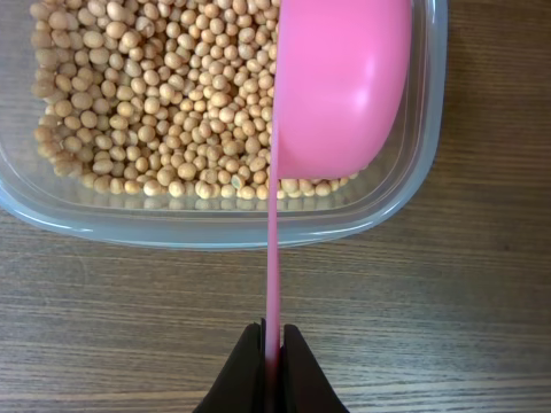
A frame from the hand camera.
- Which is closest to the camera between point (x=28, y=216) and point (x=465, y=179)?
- Point (x=28, y=216).
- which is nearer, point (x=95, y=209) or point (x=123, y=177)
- Point (x=95, y=209).
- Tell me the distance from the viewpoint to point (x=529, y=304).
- Approximately 23.1 centimeters.
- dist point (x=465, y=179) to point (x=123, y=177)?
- Approximately 18.4 centimeters.
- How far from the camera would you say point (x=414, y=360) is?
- Approximately 22.5 centimeters.
